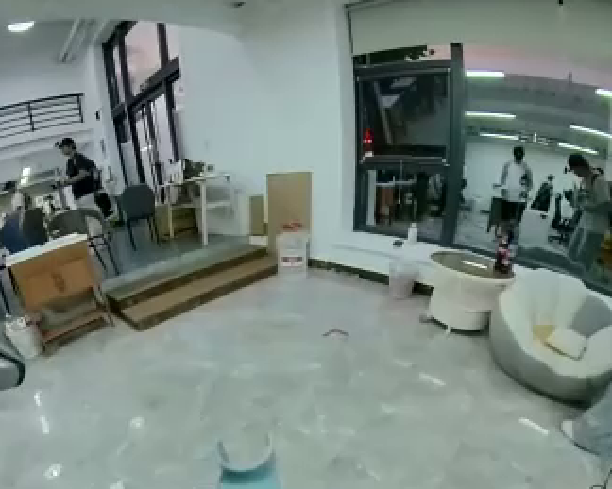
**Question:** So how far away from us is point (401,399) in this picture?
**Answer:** 123cm

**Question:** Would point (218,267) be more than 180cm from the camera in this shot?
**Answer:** yep

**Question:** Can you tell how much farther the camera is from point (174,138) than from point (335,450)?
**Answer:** 365cm

